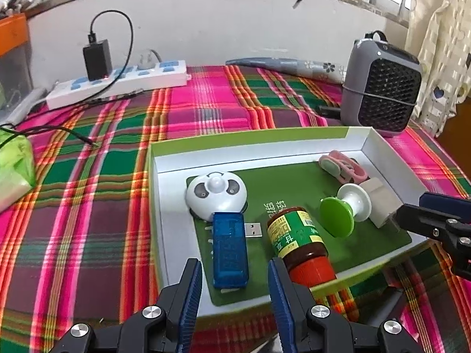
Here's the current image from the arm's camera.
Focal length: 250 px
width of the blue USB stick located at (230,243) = 0.021 m
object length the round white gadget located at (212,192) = 0.046 m
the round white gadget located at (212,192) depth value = 0.179 m
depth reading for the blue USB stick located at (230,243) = 0.156 m
